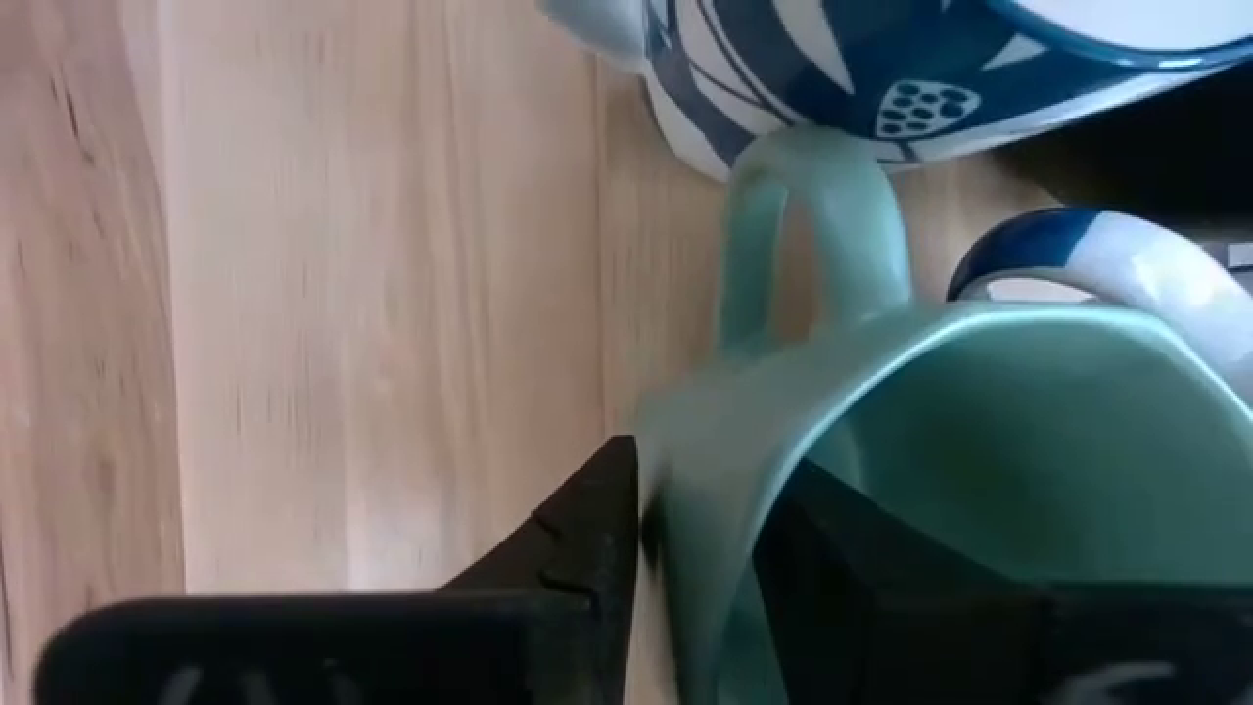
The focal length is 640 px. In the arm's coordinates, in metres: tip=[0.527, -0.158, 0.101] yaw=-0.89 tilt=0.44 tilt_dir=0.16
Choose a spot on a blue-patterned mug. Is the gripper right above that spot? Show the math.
Blue-patterned mug: at (942, 77)
Spot straight below the gripper: (601, 419)
Gap right in the image ≈ 0.019 m
Gap up in the image ≈ 0.052 m
Image right, in the arm's axes = (cos(yaw), sin(yaw)) = (cos(-0.89), sin(-0.89)) = (0.629, -0.777)
Image up, in the arm's axes = (-sin(yaw), cos(yaw)) = (0.777, 0.629)
Move = gap right * image right + gap up * image up = 0.019 * (0.629, -0.777) + 0.052 * (0.777, 0.629) = (0.052, 0.018) m
Goal = tip + move = (0.527, -0.158) + (0.052, 0.018) = (0.579, -0.140) m
Length of the move = sqrt(0.052^2 + 0.018^2) = 0.055 m
Lined up (within 0.02 m)? 0.055 >= 0.02, so no
